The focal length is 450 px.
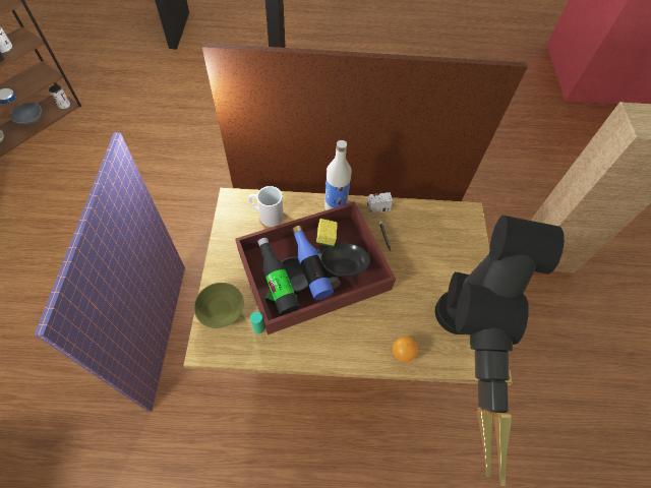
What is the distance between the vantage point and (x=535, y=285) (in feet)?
7.06

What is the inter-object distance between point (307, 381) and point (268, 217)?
791mm

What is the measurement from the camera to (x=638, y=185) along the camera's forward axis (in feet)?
5.32

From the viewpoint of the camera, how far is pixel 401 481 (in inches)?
66.91

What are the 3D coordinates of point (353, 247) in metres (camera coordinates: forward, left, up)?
(1.404, -0.087, -0.011)

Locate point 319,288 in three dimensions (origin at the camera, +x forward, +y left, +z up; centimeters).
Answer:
(127.9, 1.6, -12.5)

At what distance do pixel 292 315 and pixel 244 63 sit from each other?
2.458ft

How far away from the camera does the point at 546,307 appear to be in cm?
209.4

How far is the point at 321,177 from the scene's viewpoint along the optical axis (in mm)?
1765

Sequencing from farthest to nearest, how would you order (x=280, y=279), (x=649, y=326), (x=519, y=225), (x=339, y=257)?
1. (x=649, y=326)
2. (x=339, y=257)
3. (x=280, y=279)
4. (x=519, y=225)

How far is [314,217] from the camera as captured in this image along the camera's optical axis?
4.711 ft

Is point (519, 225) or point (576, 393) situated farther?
point (576, 393)

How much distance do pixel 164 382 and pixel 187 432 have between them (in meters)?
0.23

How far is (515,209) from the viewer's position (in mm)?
2378

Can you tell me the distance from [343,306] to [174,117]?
183.0cm

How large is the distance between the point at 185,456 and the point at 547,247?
1508 mm

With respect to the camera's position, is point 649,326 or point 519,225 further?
point 649,326

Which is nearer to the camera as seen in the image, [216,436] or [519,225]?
[519,225]

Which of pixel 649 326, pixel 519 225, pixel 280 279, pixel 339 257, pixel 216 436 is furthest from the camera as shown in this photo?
pixel 649 326

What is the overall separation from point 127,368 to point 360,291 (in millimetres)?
853

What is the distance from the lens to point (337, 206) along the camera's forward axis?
1492mm

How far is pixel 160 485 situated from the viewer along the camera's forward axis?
166.3 cm

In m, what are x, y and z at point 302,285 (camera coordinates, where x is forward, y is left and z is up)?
(1.382, 0.070, -0.126)
